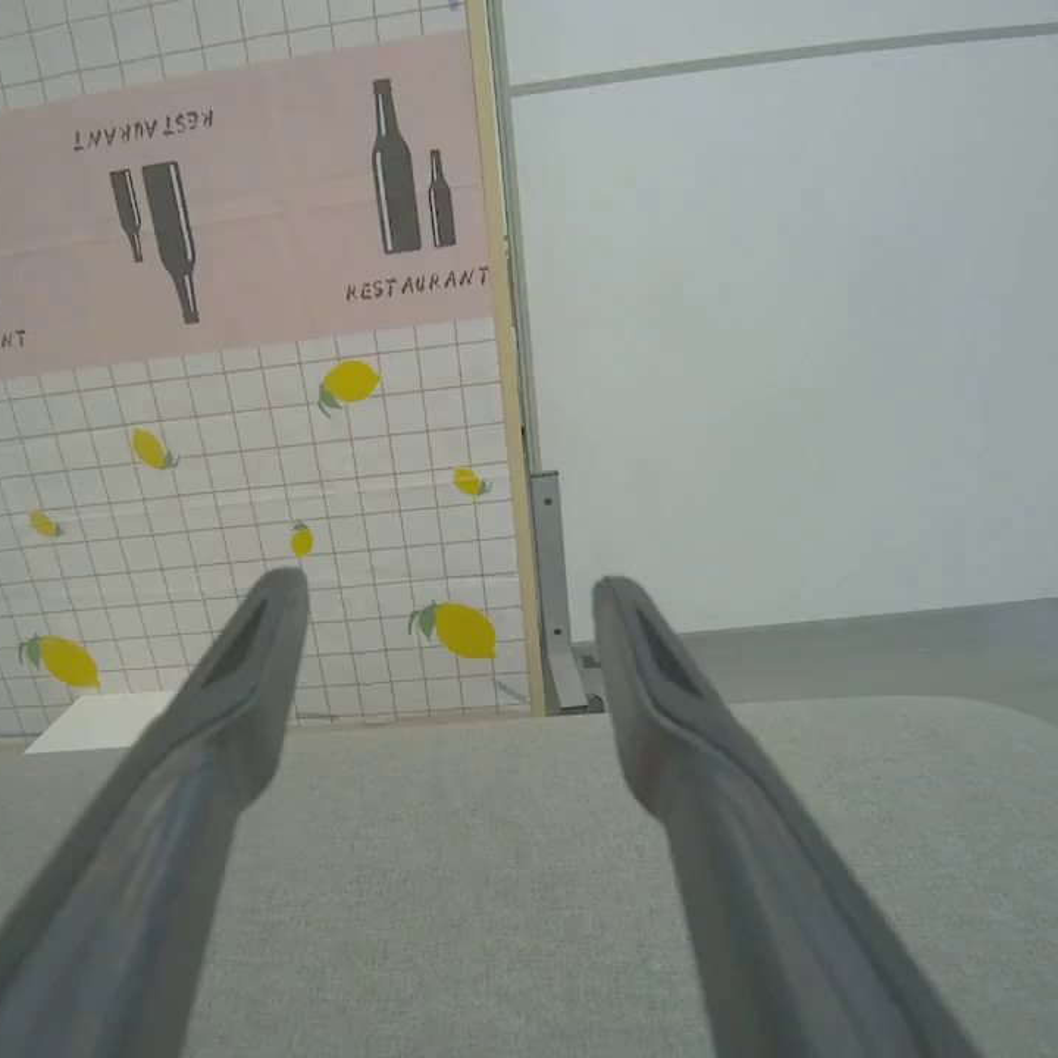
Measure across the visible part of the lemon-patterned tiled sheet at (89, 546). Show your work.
Physical size: about 47.2 cm
Edges: (69, 371), (106, 691)
Apparent size = sqrt((106 - 69)^2 + (691 - 371)^2) = 322 px
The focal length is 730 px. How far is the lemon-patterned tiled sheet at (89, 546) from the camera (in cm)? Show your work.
Distance from the camera = focal length * physical size / apparent size = 730 * 47.2 / 322 = 107.0 cm
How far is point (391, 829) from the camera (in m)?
0.404
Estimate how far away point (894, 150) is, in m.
0.957
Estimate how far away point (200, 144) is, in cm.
84.6
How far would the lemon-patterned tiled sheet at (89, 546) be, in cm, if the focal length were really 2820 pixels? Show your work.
Distance from the camera = focal length * physical size / apparent size = 2820 * 47.2 / 322 = 413.4 cm
